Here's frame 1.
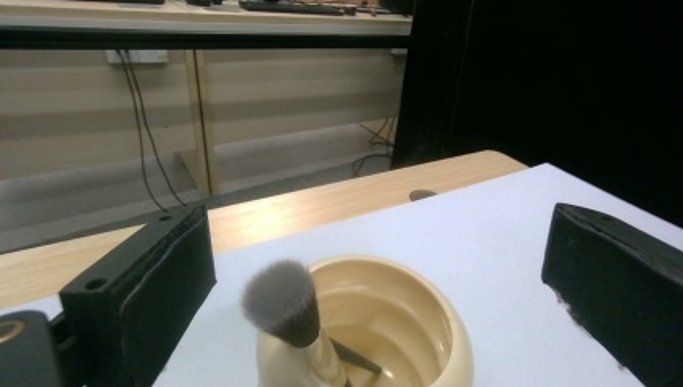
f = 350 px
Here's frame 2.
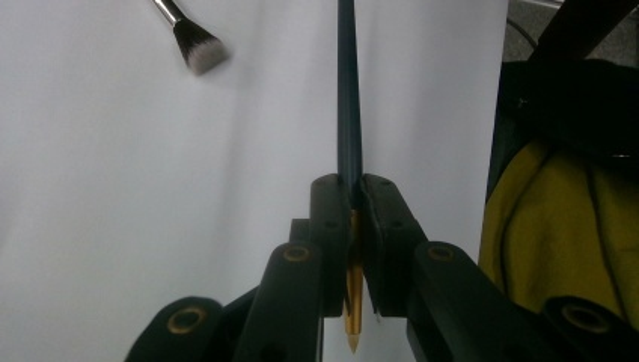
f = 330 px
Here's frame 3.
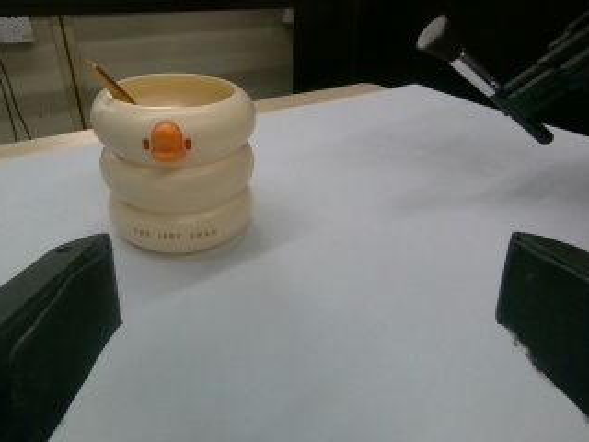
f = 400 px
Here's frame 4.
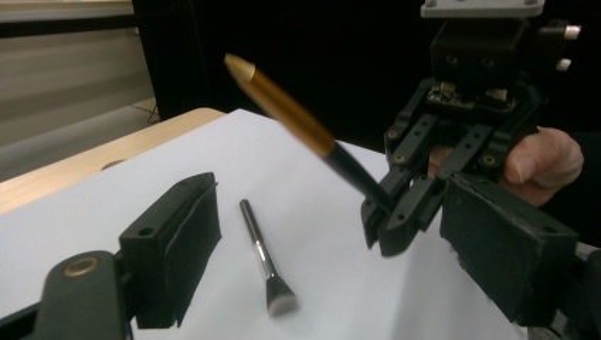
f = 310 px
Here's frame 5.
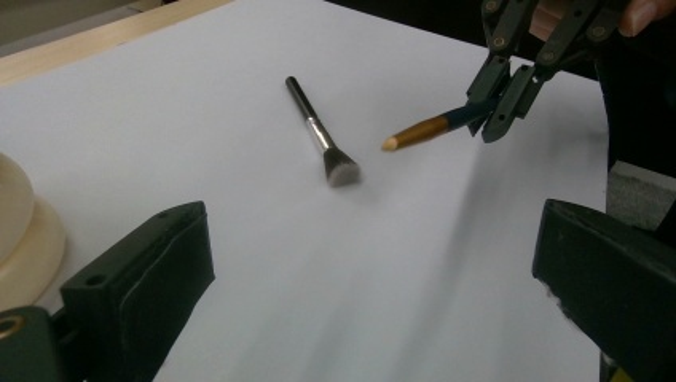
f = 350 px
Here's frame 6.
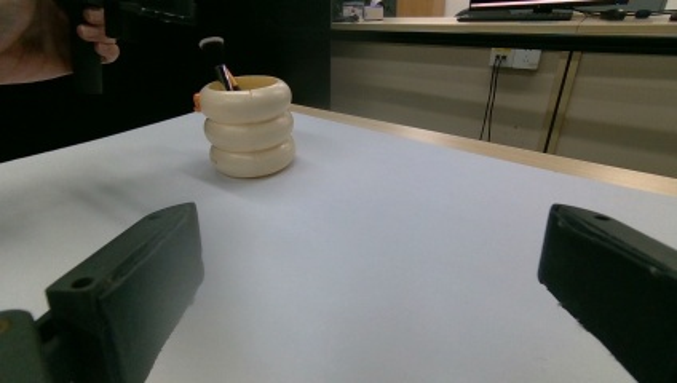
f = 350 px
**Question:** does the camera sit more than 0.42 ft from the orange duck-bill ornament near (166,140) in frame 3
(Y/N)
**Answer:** Y

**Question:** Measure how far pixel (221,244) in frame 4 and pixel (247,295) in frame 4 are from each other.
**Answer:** Around 0.2 ft, point to point.

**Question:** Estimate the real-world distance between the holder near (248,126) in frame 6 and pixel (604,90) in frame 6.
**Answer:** 4.4 ft or so.

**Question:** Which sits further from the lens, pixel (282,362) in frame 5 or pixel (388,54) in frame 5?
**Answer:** The farther one is pixel (388,54) in frame 5.

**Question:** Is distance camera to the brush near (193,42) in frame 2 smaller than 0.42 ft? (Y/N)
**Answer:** N

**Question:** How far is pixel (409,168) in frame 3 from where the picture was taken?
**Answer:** Pixel (409,168) in frame 3 sits about 1.3 ft away.

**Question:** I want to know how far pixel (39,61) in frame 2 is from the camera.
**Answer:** Maybe 0.7 ft.

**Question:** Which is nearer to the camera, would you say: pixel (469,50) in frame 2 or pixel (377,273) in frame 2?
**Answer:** Looks like pixel (377,273) in frame 2.

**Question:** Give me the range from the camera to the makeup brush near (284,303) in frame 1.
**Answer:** I'd estimate 0.4 ft.

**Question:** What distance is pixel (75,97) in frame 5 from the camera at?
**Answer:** It's 1.0 ft away.

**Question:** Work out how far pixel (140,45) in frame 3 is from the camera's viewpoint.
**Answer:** That's 4.6 ft.

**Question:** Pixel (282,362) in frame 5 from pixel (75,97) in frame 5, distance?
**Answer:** It's about 1.0 ft.

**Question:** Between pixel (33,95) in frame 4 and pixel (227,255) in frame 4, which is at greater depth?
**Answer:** My answer is pixel (33,95) in frame 4.

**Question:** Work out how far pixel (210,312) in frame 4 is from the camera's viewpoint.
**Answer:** I'd estimate 0.8 ft.

